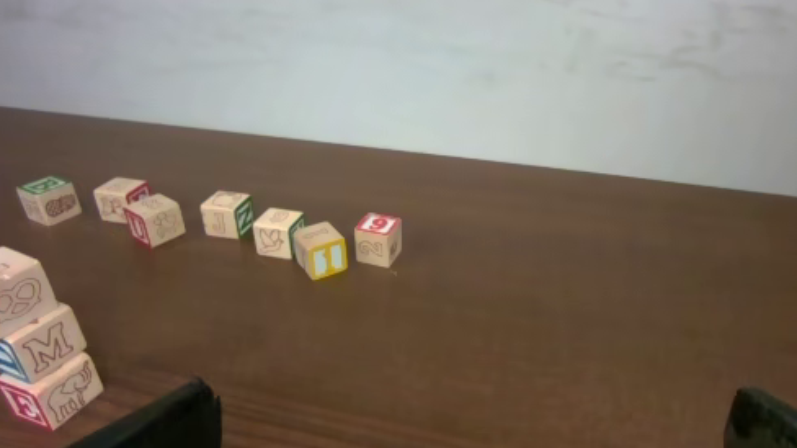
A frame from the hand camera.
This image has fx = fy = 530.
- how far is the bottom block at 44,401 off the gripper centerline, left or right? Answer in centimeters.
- 22.2 centimeters left
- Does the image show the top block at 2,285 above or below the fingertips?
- above
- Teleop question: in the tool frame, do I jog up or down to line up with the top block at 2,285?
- down
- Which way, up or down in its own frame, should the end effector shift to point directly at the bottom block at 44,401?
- down
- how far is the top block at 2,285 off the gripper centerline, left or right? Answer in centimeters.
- 22.3 centimeters left
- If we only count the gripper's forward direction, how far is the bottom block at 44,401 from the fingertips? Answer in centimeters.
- 13.5 centimeters
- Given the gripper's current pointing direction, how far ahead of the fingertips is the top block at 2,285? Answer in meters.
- 0.140 meters
